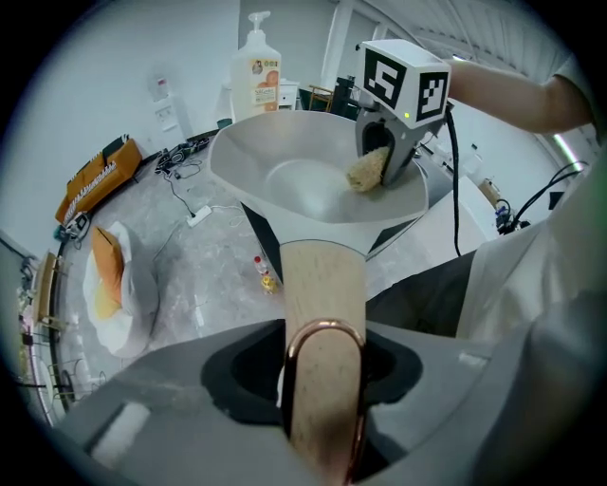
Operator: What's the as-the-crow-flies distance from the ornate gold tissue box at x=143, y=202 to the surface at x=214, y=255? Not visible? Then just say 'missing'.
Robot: missing
Operator: What's the depth of the scrubber in this frame? Not visible? Then just say 'missing'.
Robot: 18.9 cm
Operator: Point to a bowl, then give the depth in cm. Not visible? Then just say 'missing'.
Robot: x=294, y=180, 24.6 cm
Operator: I want to know how far the surface at x=358, y=193 is from the camera.
Robot: 23.2 cm
